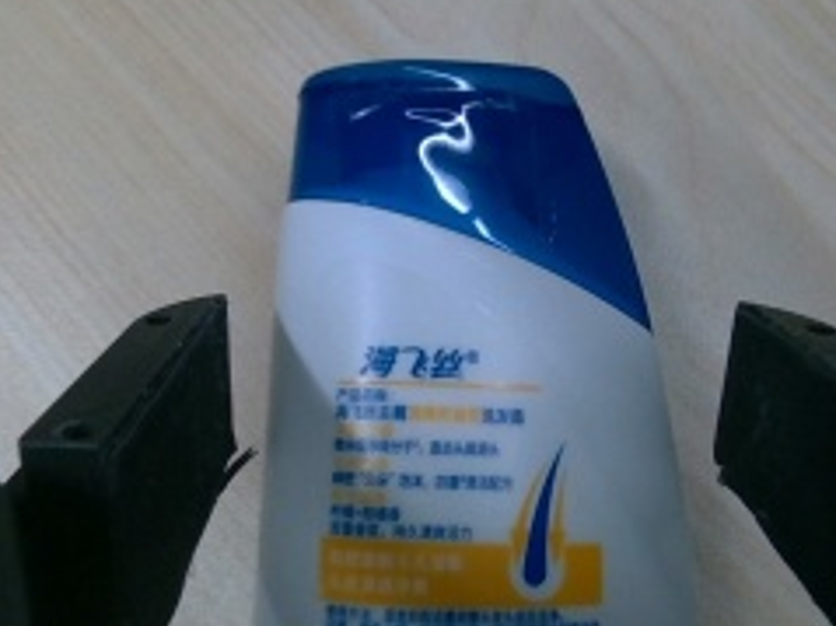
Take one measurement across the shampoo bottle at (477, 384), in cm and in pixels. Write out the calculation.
True size ≈ 5.3 cm
Endpoints: (271, 384), (662, 384)
Size in pixels = 662 - 271 = 391 px
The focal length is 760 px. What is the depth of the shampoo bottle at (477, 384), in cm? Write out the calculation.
Depth = focal length · true size / size in pixels = 760 · 5.3 / 391 = 10.3 cm
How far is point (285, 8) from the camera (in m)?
0.14
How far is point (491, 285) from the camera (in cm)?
9.8
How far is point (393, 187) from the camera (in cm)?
10.2
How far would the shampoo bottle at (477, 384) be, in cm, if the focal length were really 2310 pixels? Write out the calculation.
Depth = focal length · true size / size in pixels = 2310 · 5.3 / 391 = 31.3 cm
